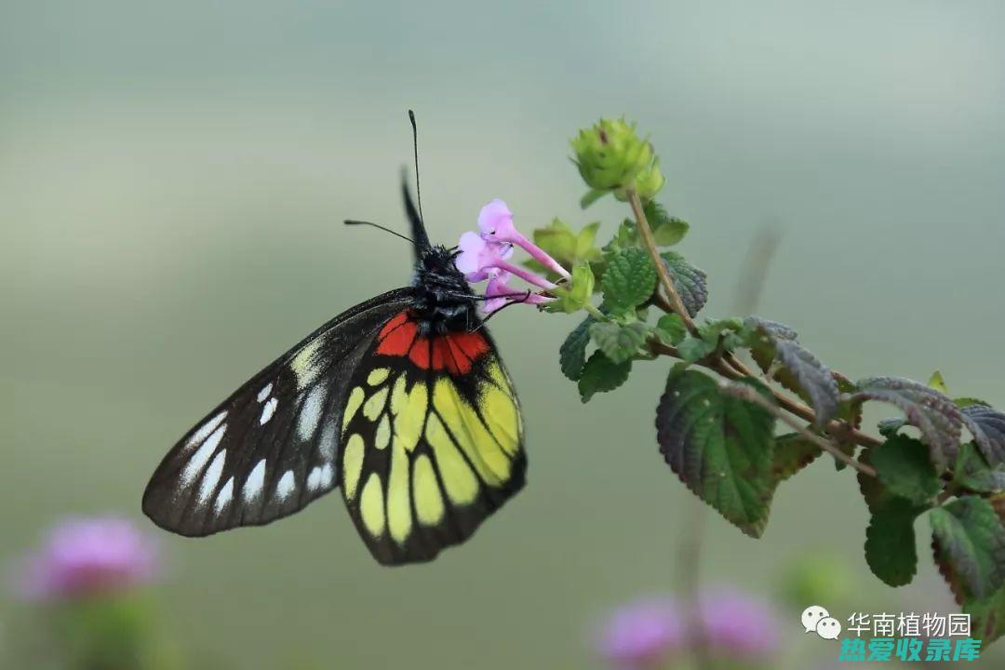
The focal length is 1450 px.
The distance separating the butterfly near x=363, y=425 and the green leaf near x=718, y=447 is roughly 6.4 cm.
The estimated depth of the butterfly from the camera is 18.6 cm.
